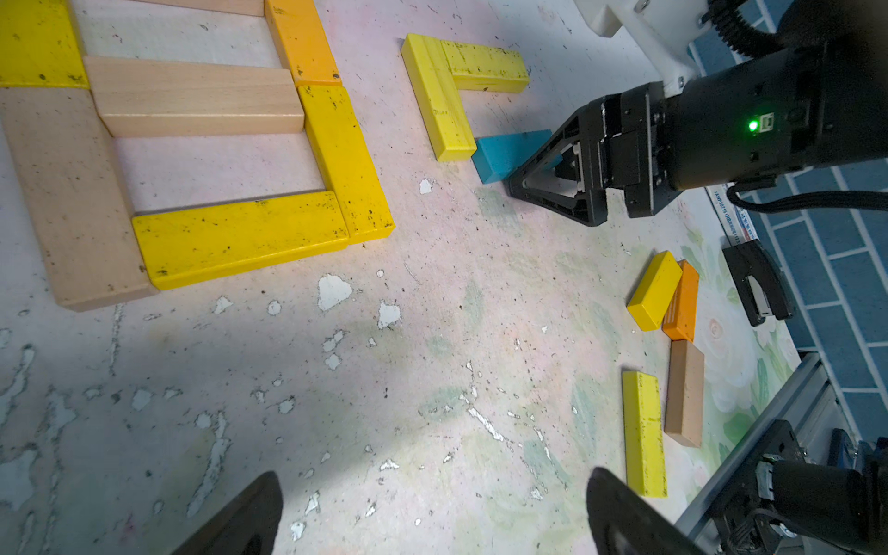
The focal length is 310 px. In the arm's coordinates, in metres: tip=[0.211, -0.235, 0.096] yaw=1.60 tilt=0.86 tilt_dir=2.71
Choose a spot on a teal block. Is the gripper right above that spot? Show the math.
Teal block: at (504, 151)
Spot straight below the gripper: (361, 439)
Gap right in the image ≈ 0.095 m
Gap up in the image ≈ 0.192 m
Image right, in the arm's axes = (cos(yaw), sin(yaw)) = (cos(1.60), sin(1.60)) = (-0.029, 1.000)
Image up, in the arm's axes = (-sin(yaw), cos(yaw)) = (-1.000, -0.029)
Move = gap right × image right + gap up × image up = 0.095 × (-0.029, 1.000) + 0.192 × (-1.000, -0.029) = (-0.195, 0.089) m
New position = tip + move = (0.211, -0.235) + (-0.195, 0.089) = (0.016, -0.146) m
Distance to move = √((-0.195)² + 0.089²) = 0.214 m
Lined up (within 0.02 m)? 0.214 ≥ 0.02, so no
